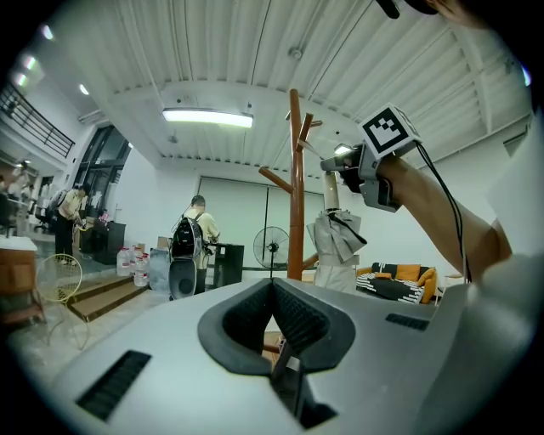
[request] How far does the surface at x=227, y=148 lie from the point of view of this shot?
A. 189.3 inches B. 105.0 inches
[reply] A
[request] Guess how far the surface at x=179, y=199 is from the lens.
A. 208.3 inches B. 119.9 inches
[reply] A
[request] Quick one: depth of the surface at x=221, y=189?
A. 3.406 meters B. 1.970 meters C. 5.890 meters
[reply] C
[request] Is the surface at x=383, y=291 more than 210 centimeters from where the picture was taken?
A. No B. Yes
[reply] B
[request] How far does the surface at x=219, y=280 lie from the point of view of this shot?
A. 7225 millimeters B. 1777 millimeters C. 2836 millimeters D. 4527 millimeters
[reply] D
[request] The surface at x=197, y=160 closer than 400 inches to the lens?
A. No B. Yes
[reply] B
